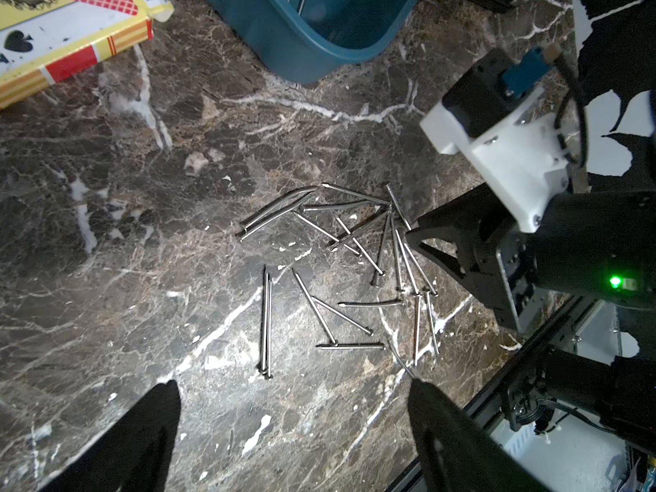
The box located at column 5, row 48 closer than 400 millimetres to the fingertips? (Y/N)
Y.
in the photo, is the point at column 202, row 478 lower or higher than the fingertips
Lower.
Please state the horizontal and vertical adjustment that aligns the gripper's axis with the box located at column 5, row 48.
Left 133 millimetres, up 104 millimetres.
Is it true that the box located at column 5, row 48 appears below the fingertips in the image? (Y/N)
N.
